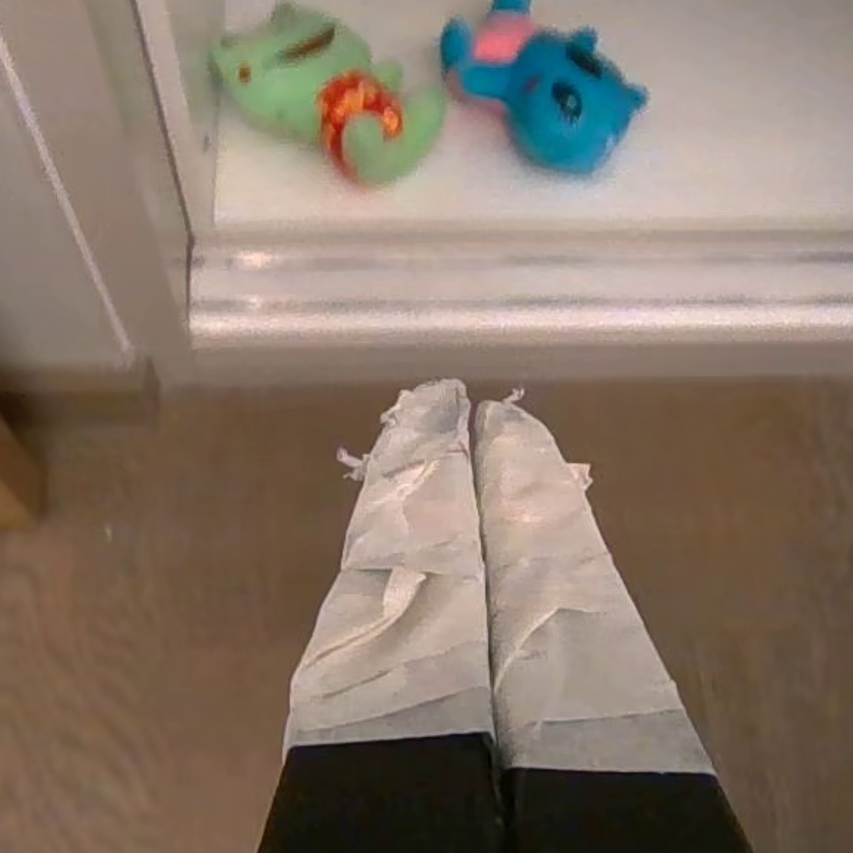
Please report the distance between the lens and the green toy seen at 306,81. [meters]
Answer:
0.757
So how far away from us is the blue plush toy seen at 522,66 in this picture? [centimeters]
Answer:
76.0
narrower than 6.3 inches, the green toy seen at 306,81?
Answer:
yes
